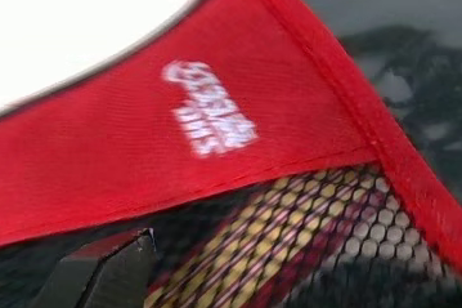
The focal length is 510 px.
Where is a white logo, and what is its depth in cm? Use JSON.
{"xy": [215, 128], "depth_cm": 13.4}
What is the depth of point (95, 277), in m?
0.073
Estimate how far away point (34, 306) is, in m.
0.068
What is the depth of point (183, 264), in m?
0.120
